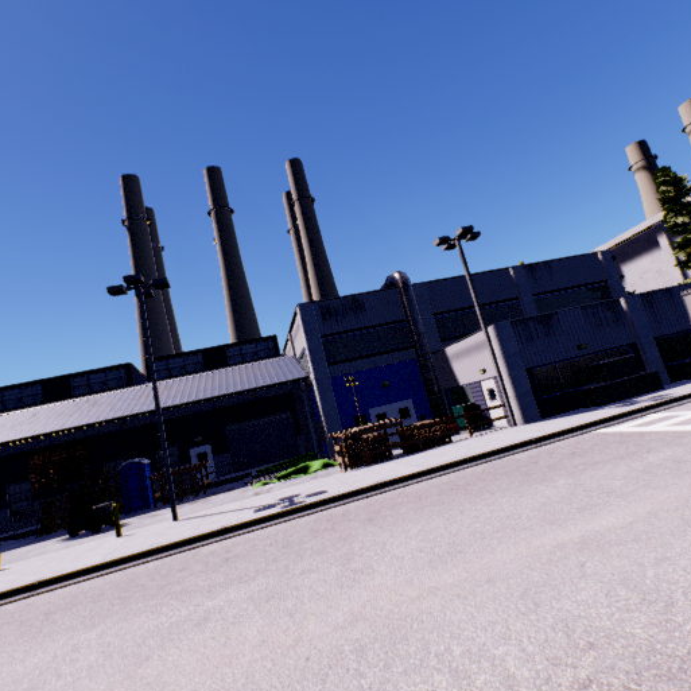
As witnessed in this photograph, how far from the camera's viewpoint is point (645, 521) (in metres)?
6.71

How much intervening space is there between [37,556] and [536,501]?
17945 millimetres

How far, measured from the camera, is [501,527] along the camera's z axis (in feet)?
26.4

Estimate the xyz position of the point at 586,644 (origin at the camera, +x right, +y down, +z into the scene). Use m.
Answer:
(2.31, 2.86, 4.22)

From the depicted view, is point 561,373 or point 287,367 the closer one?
point 561,373

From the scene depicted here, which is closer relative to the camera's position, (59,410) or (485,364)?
(485,364)

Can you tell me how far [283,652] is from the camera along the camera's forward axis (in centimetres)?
546

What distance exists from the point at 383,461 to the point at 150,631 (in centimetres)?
1323

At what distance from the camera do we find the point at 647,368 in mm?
22666

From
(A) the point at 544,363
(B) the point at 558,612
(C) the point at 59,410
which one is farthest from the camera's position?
(C) the point at 59,410

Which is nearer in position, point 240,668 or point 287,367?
point 240,668

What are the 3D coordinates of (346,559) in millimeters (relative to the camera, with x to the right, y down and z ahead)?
(26, 4089, 8360)

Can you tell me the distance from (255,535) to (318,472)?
35.8ft

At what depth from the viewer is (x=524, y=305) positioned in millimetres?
31175

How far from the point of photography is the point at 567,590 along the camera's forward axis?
5.28 meters

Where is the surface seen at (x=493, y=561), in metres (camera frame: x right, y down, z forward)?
(2.25, 3.27, 6.65)

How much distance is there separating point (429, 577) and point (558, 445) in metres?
10.1

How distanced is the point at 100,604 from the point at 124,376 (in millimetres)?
28556

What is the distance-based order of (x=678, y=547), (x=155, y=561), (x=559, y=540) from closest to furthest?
1. (x=678, y=547)
2. (x=559, y=540)
3. (x=155, y=561)

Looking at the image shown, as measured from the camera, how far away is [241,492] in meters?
22.5

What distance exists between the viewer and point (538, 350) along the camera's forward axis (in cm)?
2170

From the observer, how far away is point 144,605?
8.58 metres

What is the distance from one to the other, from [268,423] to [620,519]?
28592 mm
